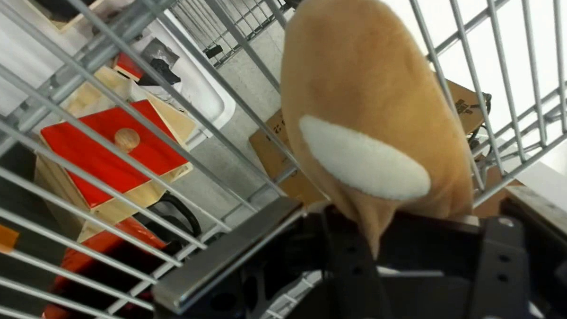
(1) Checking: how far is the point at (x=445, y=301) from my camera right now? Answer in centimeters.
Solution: 8.3 cm, roughly.
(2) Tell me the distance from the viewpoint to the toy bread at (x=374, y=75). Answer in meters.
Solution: About 0.108 m from the camera.
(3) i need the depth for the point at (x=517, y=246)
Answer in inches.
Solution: Somewhere near 3.9 in.
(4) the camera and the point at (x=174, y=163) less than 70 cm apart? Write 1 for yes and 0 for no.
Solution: 1
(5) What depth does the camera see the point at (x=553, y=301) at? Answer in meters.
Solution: Somewhere near 0.097 m.
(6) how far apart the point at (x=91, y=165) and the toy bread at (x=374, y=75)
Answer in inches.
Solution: About 12.1 in.
